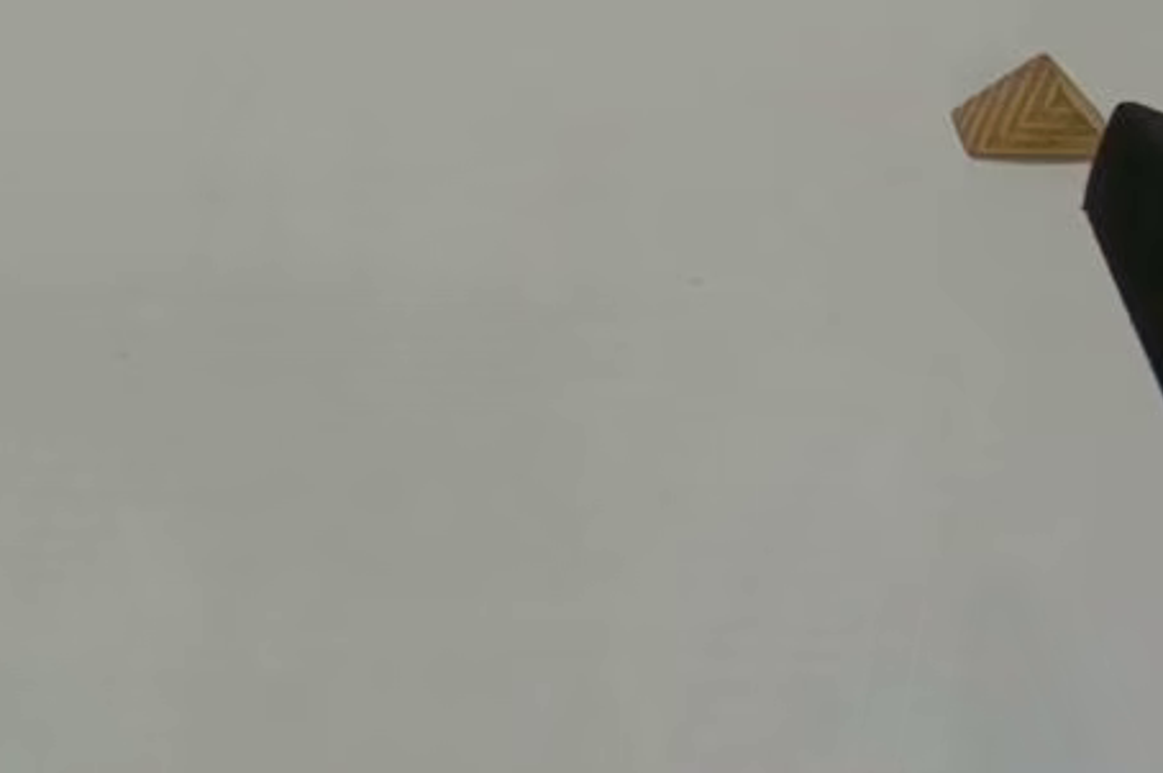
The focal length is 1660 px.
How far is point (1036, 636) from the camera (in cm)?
38.2
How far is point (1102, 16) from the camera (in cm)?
57.4
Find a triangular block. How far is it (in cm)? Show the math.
Location: (1025, 113)
Edge pixels: (979, 160), (1085, 92)
Size in the image = √((1085 - 979)² + (160 - 92)²) = 126 px
Real size ≈ 3.8 cm
Depth = focal length × real size / size in the image = 1660 × 3.8 / 126 = 50.1 cm
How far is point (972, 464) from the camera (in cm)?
42.2
